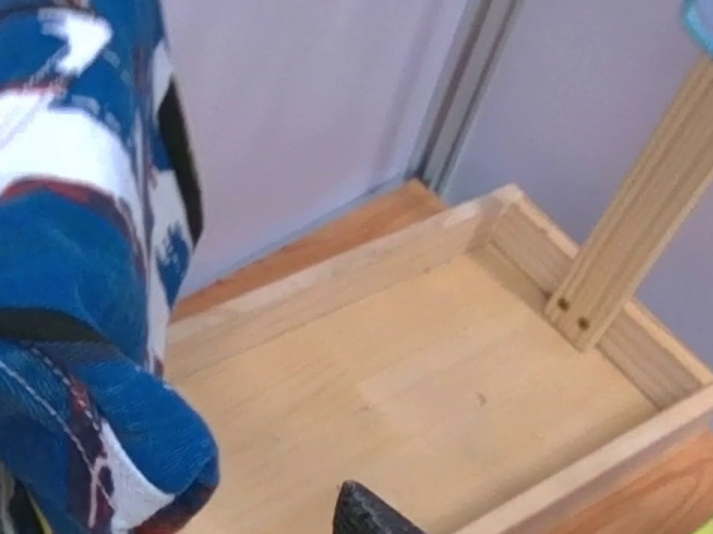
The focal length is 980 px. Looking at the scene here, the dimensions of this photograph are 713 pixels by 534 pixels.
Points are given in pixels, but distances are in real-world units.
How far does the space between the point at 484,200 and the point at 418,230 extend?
0.232 feet

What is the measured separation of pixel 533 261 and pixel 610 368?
10.3 cm

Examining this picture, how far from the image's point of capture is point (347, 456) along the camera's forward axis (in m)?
0.684

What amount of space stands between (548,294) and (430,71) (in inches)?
8.15

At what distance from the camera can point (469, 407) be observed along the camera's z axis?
740 mm

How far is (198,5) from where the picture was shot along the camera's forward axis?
1.926ft

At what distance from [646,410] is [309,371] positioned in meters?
0.256

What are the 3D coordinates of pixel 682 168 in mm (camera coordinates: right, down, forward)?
(202, -59, 688)

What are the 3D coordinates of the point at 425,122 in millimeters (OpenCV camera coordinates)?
(54, -124, 900)

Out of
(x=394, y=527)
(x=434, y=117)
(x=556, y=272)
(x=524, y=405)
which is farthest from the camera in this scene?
(x=434, y=117)

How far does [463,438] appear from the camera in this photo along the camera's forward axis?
719 mm

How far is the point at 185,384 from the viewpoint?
27.31 inches

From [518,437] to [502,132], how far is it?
0.276 m

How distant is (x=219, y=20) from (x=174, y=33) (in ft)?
0.116

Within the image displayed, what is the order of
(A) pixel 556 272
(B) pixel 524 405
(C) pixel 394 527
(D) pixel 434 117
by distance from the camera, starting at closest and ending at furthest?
(C) pixel 394 527, (B) pixel 524 405, (A) pixel 556 272, (D) pixel 434 117

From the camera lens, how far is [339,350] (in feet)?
2.454

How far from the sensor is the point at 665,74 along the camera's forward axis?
29.80 inches

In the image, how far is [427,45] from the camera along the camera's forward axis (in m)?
0.819

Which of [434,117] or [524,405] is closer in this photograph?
[524,405]

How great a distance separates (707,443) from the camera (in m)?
0.782

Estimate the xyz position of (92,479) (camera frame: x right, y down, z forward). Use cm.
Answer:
(-4.0, 3.2, 14.1)

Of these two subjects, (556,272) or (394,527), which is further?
(556,272)
